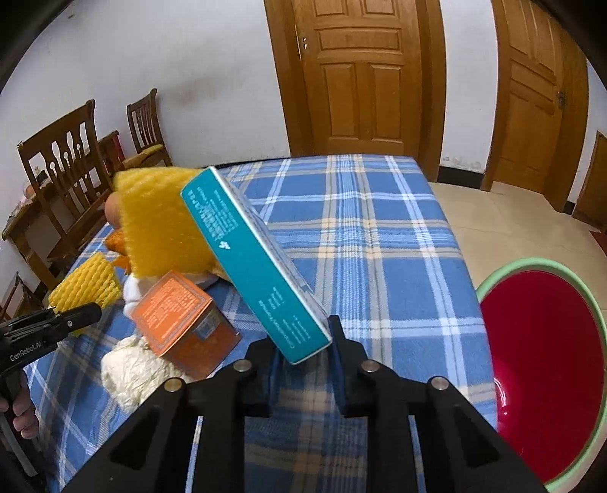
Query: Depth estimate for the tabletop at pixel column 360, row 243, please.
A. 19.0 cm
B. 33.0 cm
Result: A
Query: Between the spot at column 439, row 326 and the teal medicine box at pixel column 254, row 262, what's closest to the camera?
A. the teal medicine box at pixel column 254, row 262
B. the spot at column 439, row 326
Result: A
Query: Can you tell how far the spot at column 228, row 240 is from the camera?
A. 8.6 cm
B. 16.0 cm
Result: A
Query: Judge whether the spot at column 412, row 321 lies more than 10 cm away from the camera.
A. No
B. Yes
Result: B
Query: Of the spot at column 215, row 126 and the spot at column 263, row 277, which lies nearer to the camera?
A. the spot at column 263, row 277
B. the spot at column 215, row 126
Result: A
